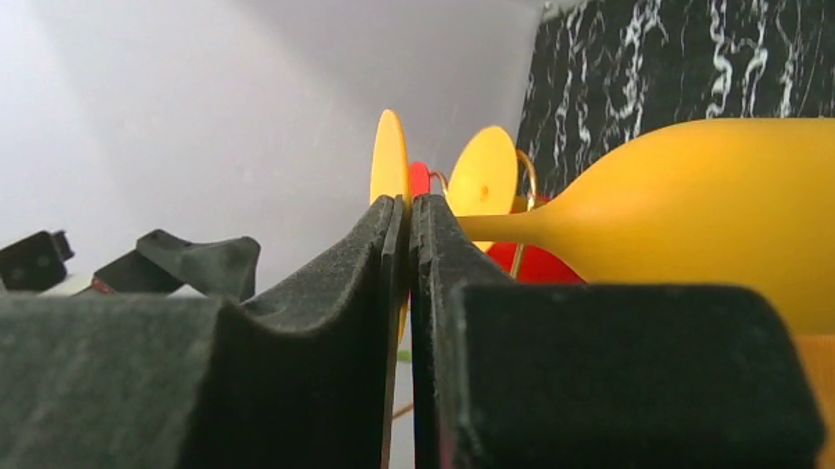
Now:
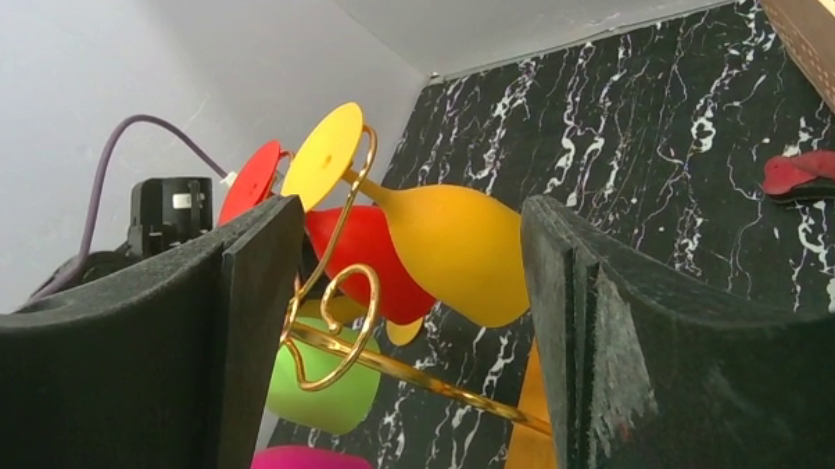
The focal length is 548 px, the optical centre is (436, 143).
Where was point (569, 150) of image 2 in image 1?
[724, 71]
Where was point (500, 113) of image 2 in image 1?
[632, 38]
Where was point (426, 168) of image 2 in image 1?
[562, 112]
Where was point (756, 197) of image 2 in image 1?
out of view
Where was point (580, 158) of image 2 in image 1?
[740, 79]
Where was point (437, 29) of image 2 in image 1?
out of view
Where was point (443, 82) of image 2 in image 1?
[559, 14]
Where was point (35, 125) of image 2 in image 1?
[198, 159]
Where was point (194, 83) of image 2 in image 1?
[319, 83]
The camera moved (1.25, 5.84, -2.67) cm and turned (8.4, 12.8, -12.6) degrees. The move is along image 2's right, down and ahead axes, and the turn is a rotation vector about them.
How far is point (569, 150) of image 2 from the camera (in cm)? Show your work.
In image 1: (724, 71)
Lens distortion: small
Without the rotation = (724, 71) rotated by (-8.4, -12.8, 12.6) degrees = (582, 200)
Parallax in y = 200 - 150 = 50 px
Pixels from centre = 200 - 143 = 57 px
Depth = (focal length * move down - pixels from centre * move ahead) / parallax = (548 * 5.84 - 57 * (-2.67)) / 50 = (3200.32 - (-152.19)) / 50 = 3352.51 / 50 = 67.1 cm
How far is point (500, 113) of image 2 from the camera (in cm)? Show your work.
In image 1: (632, 38)
Lens distortion: small
Without the rotation = (632, 38) rotated by (-8.4, -12.8, 12.6) degrees = (510, 152)
Parallax in y = 152 - 113 = 39 px
Pixels from centre = 152 - 143 = 9 px
Depth = (focal length * move down - pixels from centre * move ahead) / parallax = (548 * 5.84 - 9 * (-2.67)) / 39 = (3200.32 - (-24.03)) / 39 = 3224.35 / 39 = 82.7 cm
